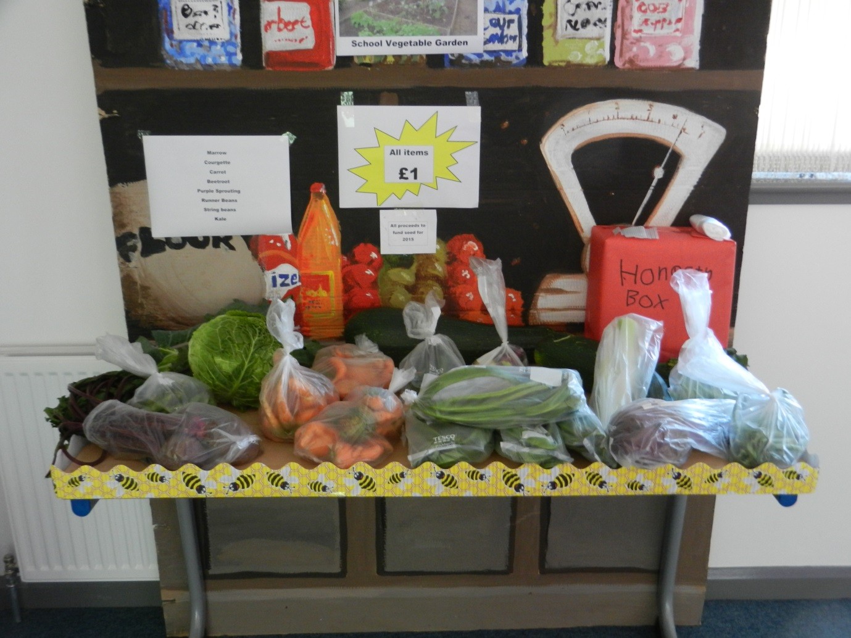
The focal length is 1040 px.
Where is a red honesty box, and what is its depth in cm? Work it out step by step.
Location: (651, 279)
Opposite edges: (588, 277), (731, 282)
Size in pixels = √((731 - 588)² + (282 - 277)²) = 143 px
Actual size ≈ 28.5 cm
Distance = focal length × actual size / size in pixels = 1040 × 28.5 / 143 = 207.3 cm
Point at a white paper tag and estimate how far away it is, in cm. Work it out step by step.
Location: (219, 184)
Opposite edges: (147, 181), (289, 188)
Size in pixels = √((289 - 147)² + (188 - 181)²) = 142 px
Actual size ≈ 29.5 cm
Distance = focal length × actual size / size in pixels = 1040 × 29.5 / 142 = 216.1 cm
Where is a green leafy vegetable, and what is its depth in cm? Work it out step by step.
Location: (496, 398)
Opposite edges: (418, 398), (583, 398)
Size in pixels = 583 - 418 = 165 px
Actual size ≈ 29.0 cm
Distance = focal length × actual size / size in pixels = 1040 × 29.0 / 165 = 182.8 cm
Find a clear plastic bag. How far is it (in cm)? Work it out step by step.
Location: (173, 435)
Opposite edges: (83, 426), (260, 443)
Size in pixels = √((260 - 83)² + (443 - 426)²) = 178 px
Actual size ≈ 31.2 cm
Distance = focal length × actual size / size in pixels = 1040 × 31.2 / 178 = 182.3 cm
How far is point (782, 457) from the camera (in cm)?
180.5
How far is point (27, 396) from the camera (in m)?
2.311
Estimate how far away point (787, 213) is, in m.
2.285
